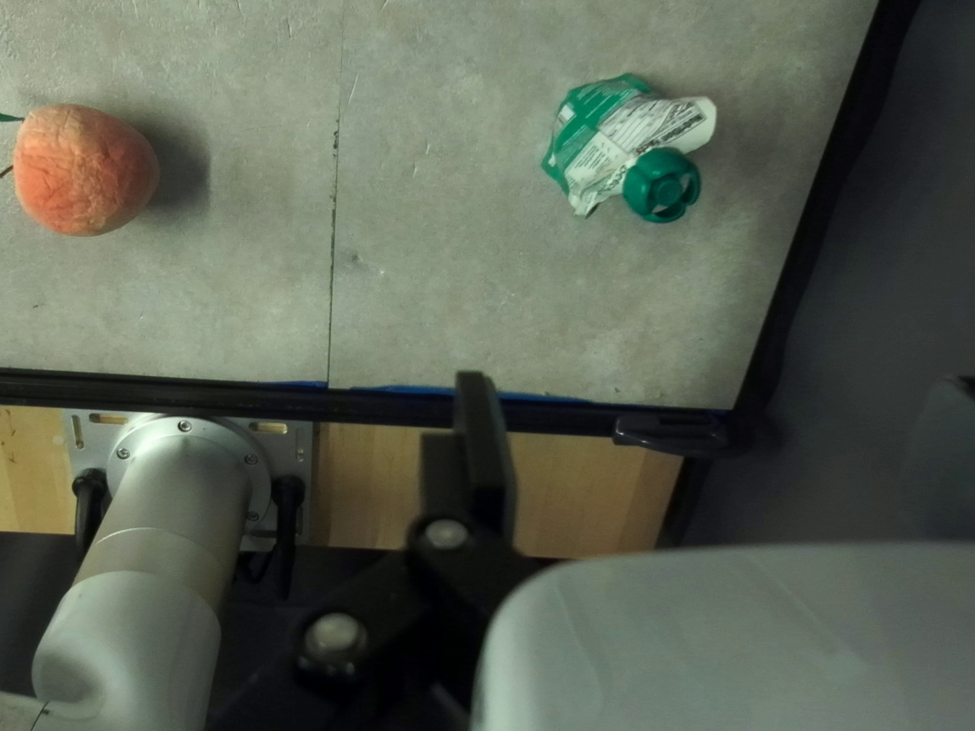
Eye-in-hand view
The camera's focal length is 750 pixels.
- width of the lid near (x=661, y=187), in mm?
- 31 millimetres
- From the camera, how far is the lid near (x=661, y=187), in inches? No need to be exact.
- 13 inches
